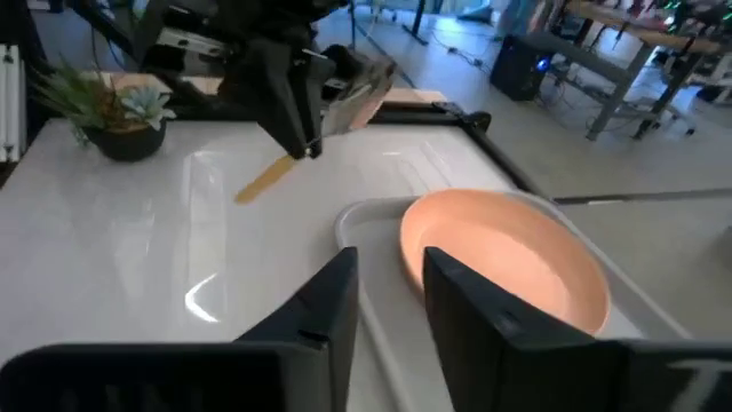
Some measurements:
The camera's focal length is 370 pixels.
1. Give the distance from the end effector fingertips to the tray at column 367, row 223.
Distance is 38.4 centimetres.
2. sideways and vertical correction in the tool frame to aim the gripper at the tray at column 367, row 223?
It's 0.7 centimetres left and 14.2 centimetres down in the gripper's frame.
